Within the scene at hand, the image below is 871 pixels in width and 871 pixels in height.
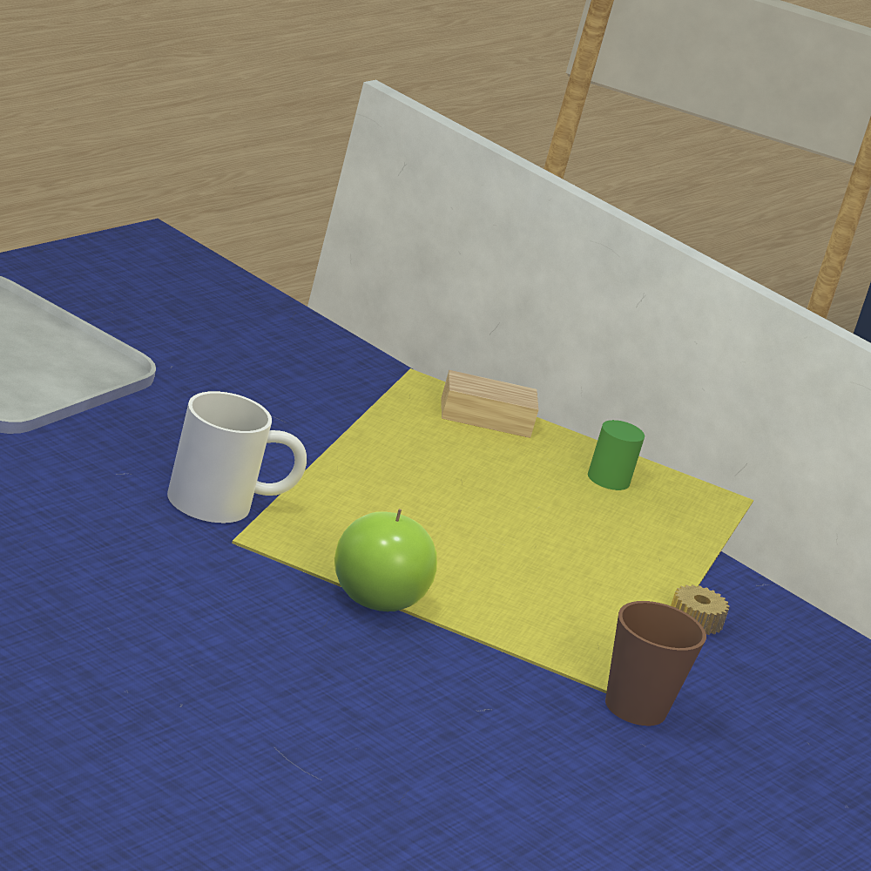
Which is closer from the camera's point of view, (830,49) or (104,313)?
(104,313)

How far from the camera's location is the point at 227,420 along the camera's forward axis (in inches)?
97.77

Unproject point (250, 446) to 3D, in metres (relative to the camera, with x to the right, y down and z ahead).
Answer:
(-0.148, 0.009, 2.429)

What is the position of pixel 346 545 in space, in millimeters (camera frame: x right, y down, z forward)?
(-70, 86, 2362)

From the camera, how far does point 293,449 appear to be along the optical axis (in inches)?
96.90

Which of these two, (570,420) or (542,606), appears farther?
(570,420)

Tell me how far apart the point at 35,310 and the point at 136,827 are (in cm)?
78.3

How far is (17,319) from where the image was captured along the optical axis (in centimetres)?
269.4

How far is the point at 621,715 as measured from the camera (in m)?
2.33

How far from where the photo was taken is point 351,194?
10.512 feet

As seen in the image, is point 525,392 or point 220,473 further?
point 525,392

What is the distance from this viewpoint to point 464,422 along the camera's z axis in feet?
8.95

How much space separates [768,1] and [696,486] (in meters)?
1.22

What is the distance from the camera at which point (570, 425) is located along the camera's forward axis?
3.08m

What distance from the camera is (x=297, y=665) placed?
7.518 ft

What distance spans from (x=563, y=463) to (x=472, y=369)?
0.46 meters

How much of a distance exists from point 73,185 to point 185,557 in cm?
260.0

